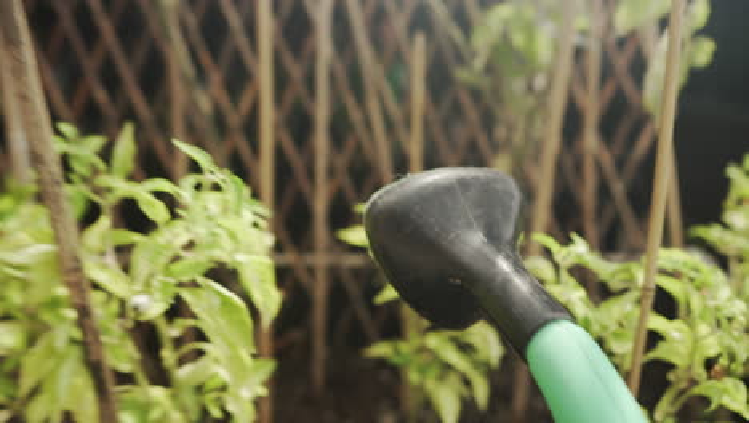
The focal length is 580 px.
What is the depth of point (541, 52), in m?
0.824
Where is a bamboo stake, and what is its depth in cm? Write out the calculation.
Position in the image: (418, 104)
Endpoints: (415, 172), (420, 32)
Size in the image = sqrt((420 - 415)**2 + (172 - 32)**2) = 140 px
Actual size ~ 19.5 cm
Distance from the camera = focal length * actual size / size in the image = 580 * 19.5 / 140 = 80.8 cm
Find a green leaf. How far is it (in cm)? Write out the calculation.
Position in the image: (221, 316)
Endpoints: (196, 289), (253, 351)
Size in the image = sqrt((253 - 196)**2 + (351 - 289)**2) = 84 px
Actual size ~ 5.8 cm
Distance from the camera = focal length * actual size / size in the image = 580 * 5.8 / 84 = 40.0 cm
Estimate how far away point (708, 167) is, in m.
1.170
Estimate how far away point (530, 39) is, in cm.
81.7
